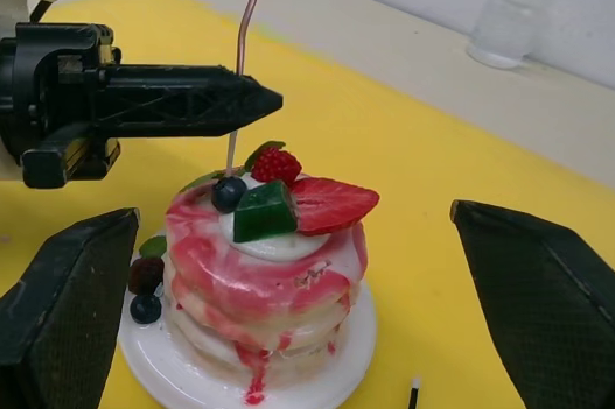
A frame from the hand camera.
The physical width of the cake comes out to 7.7 centimeters.
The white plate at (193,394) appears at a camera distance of 18.1 centimeters.
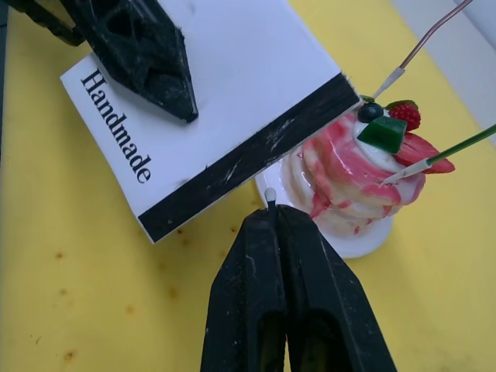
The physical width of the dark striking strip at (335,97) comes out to 1.1 centimeters.
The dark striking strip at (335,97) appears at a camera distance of 9.5 centimeters.
